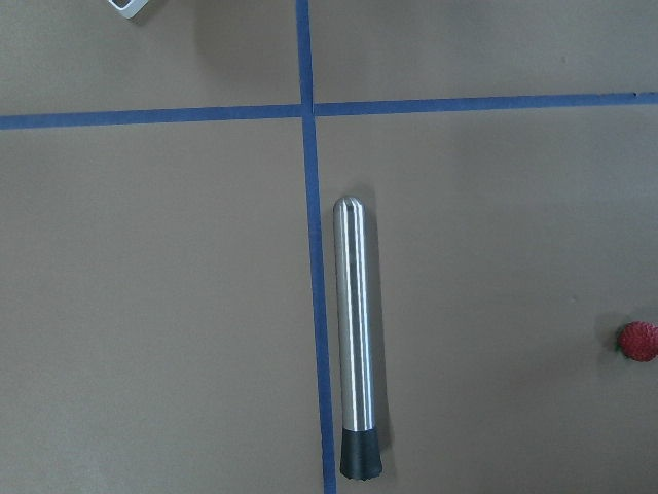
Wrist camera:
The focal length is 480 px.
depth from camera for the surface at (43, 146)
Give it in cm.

That's 35.3cm.

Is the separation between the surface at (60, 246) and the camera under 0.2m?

no

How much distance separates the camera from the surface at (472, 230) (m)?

About 0.379m from the camera.

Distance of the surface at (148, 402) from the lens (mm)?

I'd say 364mm.

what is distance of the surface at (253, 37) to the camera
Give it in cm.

The depth is 36.2cm.

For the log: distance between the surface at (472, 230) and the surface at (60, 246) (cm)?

31.5cm or so.

